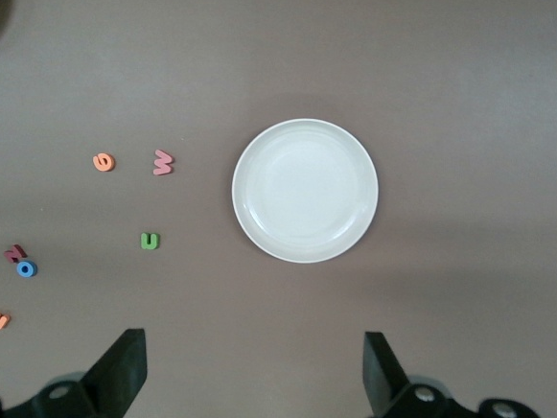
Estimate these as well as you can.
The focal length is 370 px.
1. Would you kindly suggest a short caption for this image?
Plate and colourful letters on a plain surface
2. Is the spot at (374,407) or is the beige plate located at (305,191) the farther one from the camera? Answer in a sentence.
Of the pair the spot at (374,407) and the beige plate located at (305,191), the one farther out is the beige plate located at (305,191).
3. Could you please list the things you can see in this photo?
There is a white plate, several small colourful letter-shaped pieces, and two dark gripper fingers over a plain grey-brown surface.
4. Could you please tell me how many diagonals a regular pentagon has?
A regular pentagon has five diagonals.
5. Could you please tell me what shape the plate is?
The plate is round.
